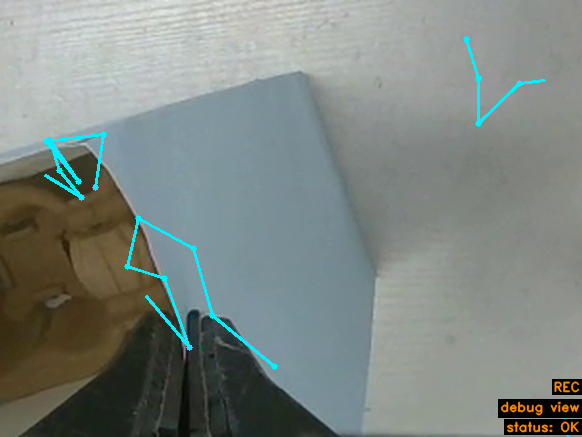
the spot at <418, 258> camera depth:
15.1 in
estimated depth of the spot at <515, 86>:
14.3 in
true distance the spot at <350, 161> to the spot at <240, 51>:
3.0 in
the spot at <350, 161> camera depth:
14.9 in
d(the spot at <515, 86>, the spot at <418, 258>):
3.6 in
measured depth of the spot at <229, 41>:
14.8 in
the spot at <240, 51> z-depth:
14.8 in
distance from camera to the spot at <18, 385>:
15.0 in
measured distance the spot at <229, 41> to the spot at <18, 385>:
8.1 in
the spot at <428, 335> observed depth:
15.3 in
